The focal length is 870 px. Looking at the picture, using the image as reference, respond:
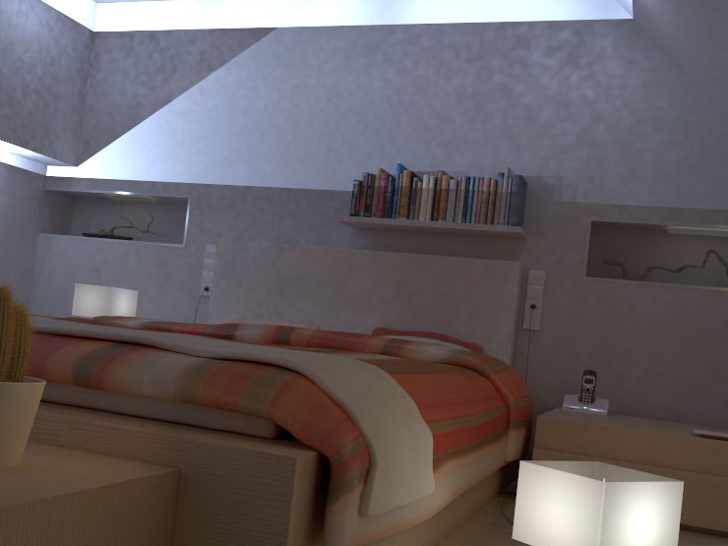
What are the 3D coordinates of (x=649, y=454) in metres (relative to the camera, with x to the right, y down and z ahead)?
(1.03, 0.65, 3.19)

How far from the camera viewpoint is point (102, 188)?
16.9 feet

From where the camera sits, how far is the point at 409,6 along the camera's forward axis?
4655 mm

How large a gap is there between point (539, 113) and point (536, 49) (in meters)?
0.32

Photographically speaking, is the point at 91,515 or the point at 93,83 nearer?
the point at 91,515

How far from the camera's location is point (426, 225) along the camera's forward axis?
14.0ft

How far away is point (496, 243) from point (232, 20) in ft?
6.56

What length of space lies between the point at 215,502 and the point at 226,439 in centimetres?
12

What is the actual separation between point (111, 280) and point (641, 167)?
2969 millimetres

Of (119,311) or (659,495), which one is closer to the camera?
(659,495)

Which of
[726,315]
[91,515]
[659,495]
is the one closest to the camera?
[91,515]

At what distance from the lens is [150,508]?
4.48ft

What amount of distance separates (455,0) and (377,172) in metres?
1.00

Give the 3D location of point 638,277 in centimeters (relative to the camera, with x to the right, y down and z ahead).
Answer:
(133, 3, 432)

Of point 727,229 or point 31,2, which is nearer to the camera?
point 727,229

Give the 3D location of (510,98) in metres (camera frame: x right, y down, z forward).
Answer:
(0.73, -0.87, 4.44)

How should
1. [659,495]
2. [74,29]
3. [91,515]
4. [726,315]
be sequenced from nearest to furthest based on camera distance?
[91,515], [659,495], [726,315], [74,29]

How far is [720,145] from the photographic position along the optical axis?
4116 millimetres

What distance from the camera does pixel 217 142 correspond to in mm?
4931

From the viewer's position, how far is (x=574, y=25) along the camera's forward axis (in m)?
4.38

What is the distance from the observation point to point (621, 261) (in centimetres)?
448

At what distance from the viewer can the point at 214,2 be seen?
5028mm

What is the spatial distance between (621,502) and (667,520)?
6.4 inches
